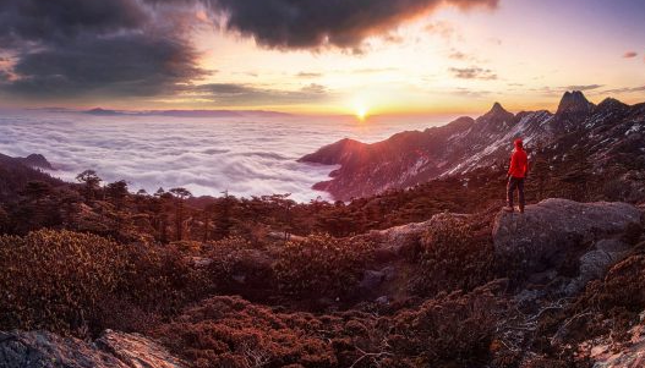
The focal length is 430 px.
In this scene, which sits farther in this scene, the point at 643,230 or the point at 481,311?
the point at 643,230

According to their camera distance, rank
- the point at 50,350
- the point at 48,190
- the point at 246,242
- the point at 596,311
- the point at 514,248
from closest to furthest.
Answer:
1. the point at 50,350
2. the point at 596,311
3. the point at 514,248
4. the point at 246,242
5. the point at 48,190

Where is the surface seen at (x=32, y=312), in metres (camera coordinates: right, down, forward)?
(-5.08, 2.26, 7.19)

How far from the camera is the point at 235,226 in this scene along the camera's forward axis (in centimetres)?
2875

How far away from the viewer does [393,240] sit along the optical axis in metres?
16.3

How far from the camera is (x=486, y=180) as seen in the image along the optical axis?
69611 millimetres

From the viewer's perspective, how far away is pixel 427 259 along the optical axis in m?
14.3

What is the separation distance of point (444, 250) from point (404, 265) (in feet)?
5.17

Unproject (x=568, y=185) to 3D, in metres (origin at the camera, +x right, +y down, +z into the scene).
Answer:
(21.83, 0.17, 40.64)

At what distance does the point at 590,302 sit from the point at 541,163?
160 feet

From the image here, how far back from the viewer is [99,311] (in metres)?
8.51

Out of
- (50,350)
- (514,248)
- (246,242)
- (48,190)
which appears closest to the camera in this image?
(50,350)

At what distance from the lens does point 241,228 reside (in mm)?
27622

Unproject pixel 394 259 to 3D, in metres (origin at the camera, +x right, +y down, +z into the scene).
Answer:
(2.52, 2.70, 15.57)

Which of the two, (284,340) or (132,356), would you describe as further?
(284,340)

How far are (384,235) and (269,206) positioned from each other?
17837 mm

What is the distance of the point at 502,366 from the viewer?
8138 millimetres

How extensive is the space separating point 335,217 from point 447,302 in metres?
19.9

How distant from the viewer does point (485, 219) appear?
1556 centimetres

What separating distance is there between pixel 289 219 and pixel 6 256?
25.1 m

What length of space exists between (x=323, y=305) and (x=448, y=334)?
205 inches

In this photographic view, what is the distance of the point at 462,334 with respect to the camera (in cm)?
880
